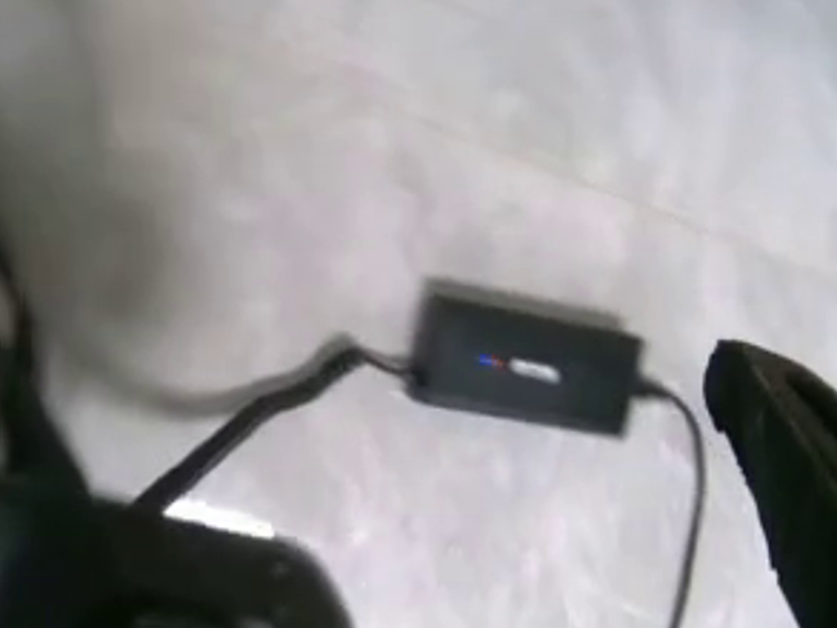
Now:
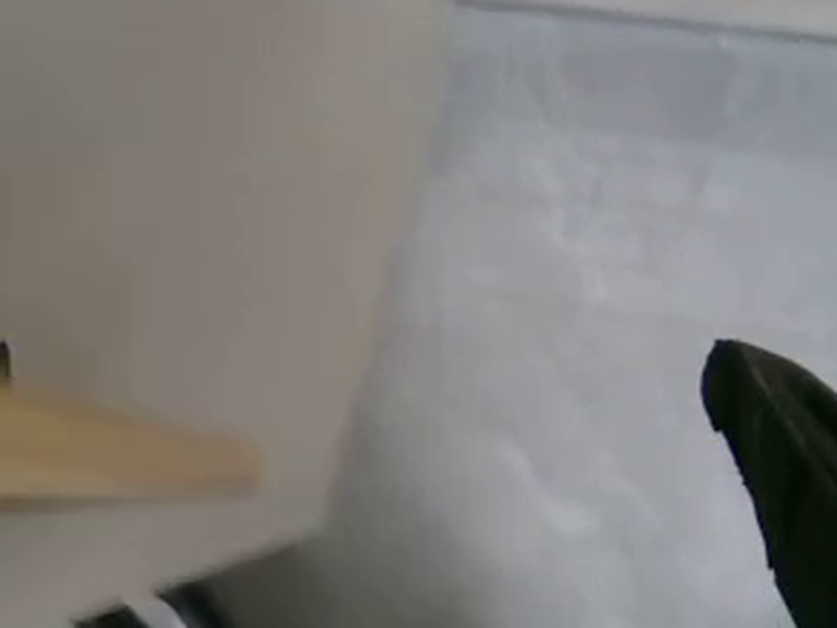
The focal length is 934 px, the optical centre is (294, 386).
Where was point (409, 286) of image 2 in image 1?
out of view
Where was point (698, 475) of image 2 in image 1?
[353, 189]
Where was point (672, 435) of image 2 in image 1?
[338, 155]
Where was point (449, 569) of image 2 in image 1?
[130, 243]
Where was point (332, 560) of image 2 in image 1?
[20, 223]
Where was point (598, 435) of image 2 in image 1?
[276, 139]
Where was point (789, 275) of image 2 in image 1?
[456, 23]
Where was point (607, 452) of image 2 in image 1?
[281, 155]
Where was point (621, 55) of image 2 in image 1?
out of view
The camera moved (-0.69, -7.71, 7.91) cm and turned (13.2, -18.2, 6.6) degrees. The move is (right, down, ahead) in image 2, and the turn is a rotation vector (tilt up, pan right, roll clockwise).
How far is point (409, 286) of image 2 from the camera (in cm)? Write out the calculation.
Same point in image 1: out of view, so can't triangulate
Estimated depth ≈ 75.5 cm
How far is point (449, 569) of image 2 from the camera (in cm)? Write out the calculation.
Same point in image 1: (130, 243)
Lens distortion: small
With the camera's turn undone = (130, 243) rotated by (-13.2, 18.2, -6.6) degrees = (427, 463)
Parallax in y = 463 - 569 = -106 px
Pixels from centre = 463 - 386 = 77 px
Depth = (focal length * move down - pixels from centre * move ahead) / parallax = (934 * (-7.71) - 77 * 7.91) / (-106) = (-7201.14 - 609.07) / (-106) = -7810.21 / (-106) = 73.7 cm
